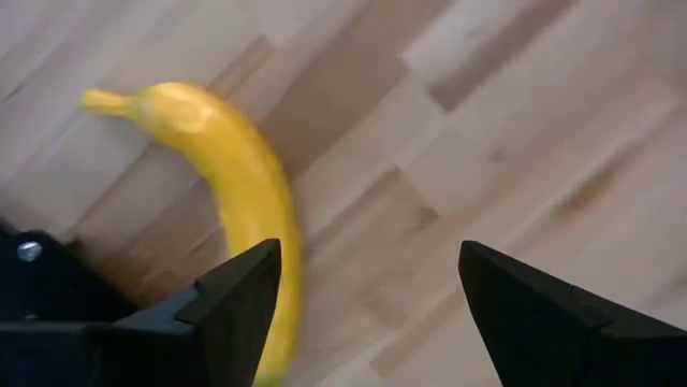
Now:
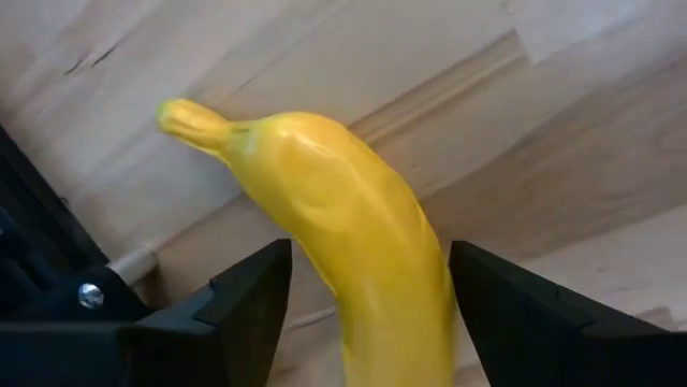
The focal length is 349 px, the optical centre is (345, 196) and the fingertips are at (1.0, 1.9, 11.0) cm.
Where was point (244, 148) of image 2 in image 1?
[143, 108]
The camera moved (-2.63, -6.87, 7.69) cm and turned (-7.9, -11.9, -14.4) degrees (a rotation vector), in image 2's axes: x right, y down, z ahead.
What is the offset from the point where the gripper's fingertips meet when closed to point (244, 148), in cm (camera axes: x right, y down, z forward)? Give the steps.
Same point in image 1: (143, 108)
Lens distortion: small
Without the rotation = (143, 108) rotated by (7.9, 11.9, 14.4) degrees = (254, 27)
Parallax in y = 27 − 148 = -121 px
Pixels from centre = 27 − 196 = -169 px
Depth = (focal length × move down − pixels from centre × move ahead) ÷ parallax = (349 × (-6.87) − (-169) × 7.69) ÷ (-121) = (-2397.63 − (-1299.61)) ÷ (-121) = -1098.02 ÷ (-121) = 9.1 cm
Right of the camera = (x − centre x) × depth ÷ focal length = (244 − 345) × 9.1 ÷ 349 = -2.6 cm
Down from the camera = (y − centre y) × depth ÷ focal length = (148 − 196) × 9.1 ÷ 349 = -1.3 cm
From the fingertips = (right, down, depth) − fingertips = (-2.6, -1.3, 9.1) − (1.0, 1.9, 11.0) = (-3.6, -3.2, -1.9) cm
If I closed now, would that point be between the fingertips? no
